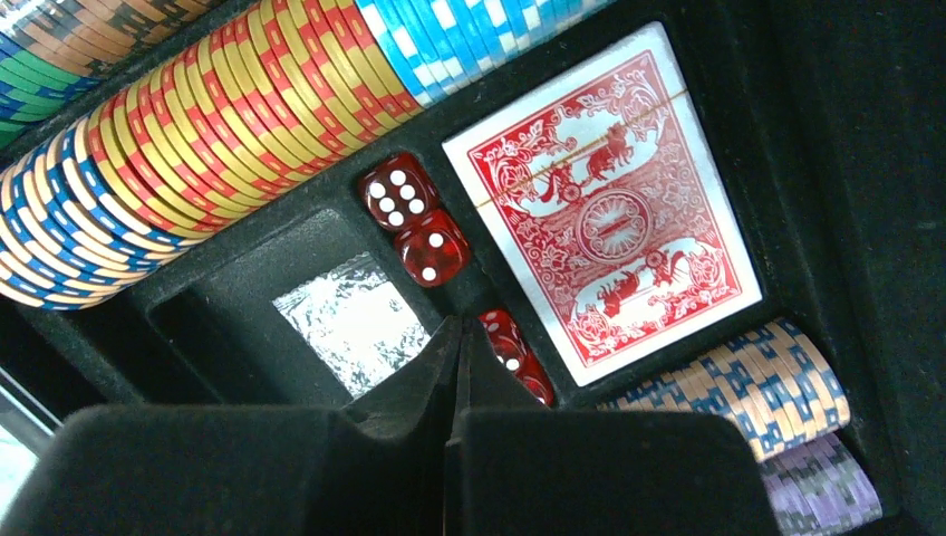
Input: Is the red deck seen at column 608, row 211 right of the gripper or left of it? Tell me briefly.
Output: From what I can see, right.
Input: Distance of the red deck seen at column 608, row 211 from the lens? Tell me briefly.
Output: Close to 0.139 m.
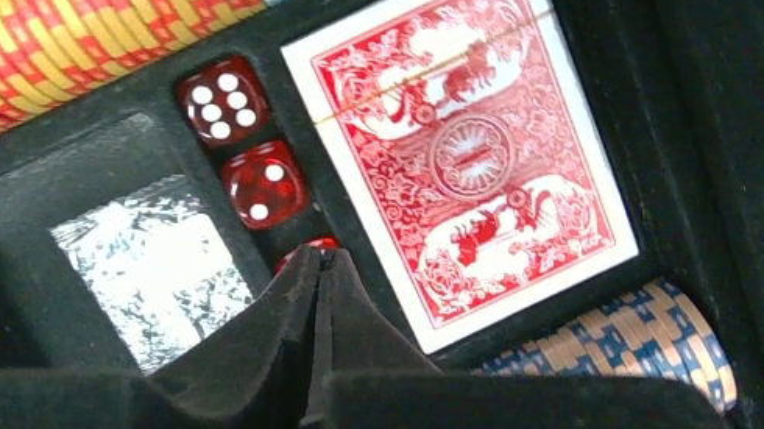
Input: Is the red dice seen at column 264, row 184 right of the gripper or left of it? Tell me briefly.
Output: From what I can see, left.
Input: Distance of the red dice seen at column 264, row 184 from the lens? Tell me briefly.
Output: Close to 0.169 m.
